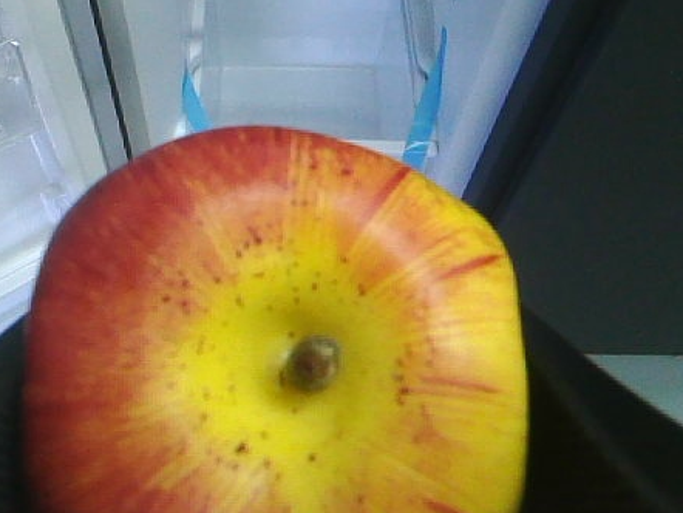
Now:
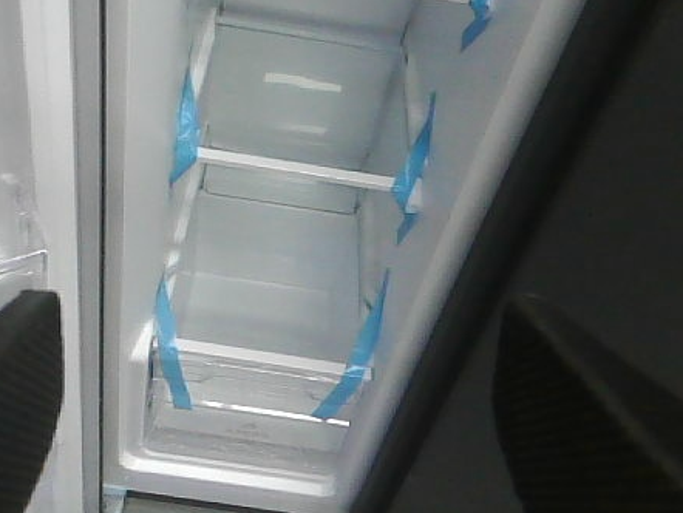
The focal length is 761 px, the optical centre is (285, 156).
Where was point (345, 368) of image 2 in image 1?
[405, 145]
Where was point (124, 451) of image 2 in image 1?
hidden
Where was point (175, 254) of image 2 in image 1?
[196, 45]
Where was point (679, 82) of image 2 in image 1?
out of view
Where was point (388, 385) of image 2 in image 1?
[456, 157]
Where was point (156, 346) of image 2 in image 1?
hidden
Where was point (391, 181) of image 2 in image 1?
out of view
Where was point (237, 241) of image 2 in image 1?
[264, 25]
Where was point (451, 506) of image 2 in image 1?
[535, 273]
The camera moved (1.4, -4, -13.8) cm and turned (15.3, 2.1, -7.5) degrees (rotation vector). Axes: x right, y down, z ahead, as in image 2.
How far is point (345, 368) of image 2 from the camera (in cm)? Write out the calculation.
In image 1: (405, 145)
Lens distortion: small
Corrected for the turn = (405, 145) rotated by (-15.3, -2.1, 7.5) degrees = (367, 366)
Disparity in x = 367 - 345 = 22 px
Pixels from centre = 367 - 285 = 82 px
Depth = (focal length · move right - pixels from centre · move ahead) / disparity = (761 · 1.4 - 82 · (-13.8)) / 22 = (1065.4 - (-1131.6)) / 22 = 2197 / 22 = 99.9 cm
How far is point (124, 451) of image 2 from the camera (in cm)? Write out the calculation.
In image 1: hidden, so can't triangulate
Estimated depth ≈ 109.2 cm
